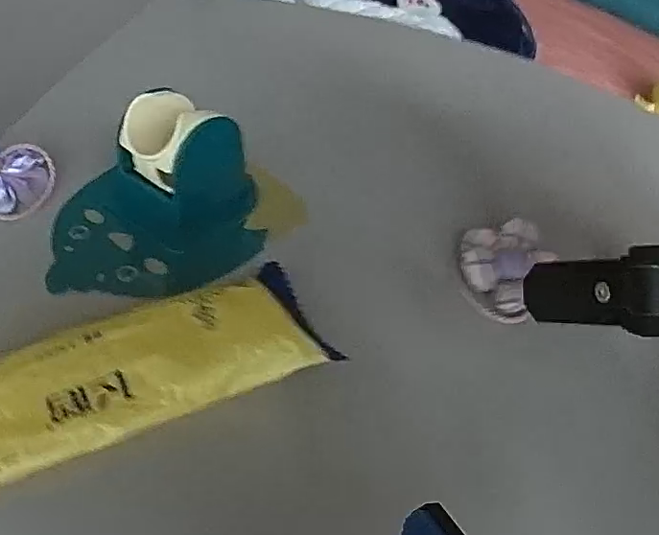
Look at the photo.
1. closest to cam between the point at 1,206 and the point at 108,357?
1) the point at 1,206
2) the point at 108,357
2)
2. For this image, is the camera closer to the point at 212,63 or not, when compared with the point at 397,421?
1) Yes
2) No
2)
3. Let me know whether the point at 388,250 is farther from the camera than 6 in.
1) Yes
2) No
1)
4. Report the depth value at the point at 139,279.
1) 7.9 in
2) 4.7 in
1)
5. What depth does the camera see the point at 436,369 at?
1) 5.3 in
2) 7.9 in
2)
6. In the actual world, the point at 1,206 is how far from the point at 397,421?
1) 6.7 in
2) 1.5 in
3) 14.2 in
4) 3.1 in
1)
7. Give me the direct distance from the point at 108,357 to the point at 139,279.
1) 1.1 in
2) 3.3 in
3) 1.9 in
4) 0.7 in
3)
